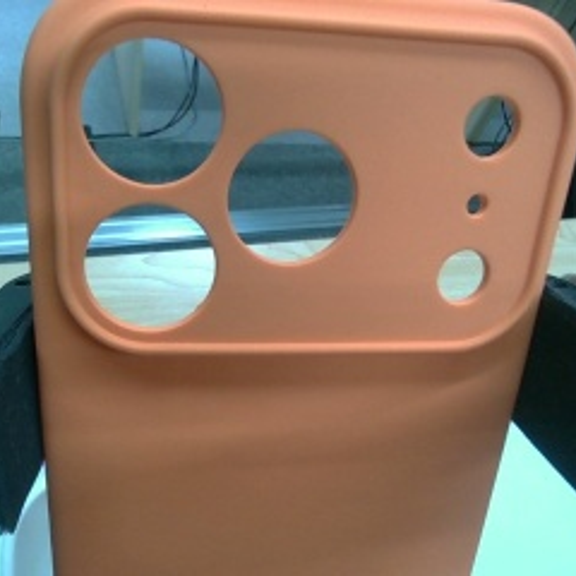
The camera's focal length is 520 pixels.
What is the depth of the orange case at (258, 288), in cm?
7.7
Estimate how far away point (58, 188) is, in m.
0.067
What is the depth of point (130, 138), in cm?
152.9
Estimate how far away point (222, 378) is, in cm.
7.9
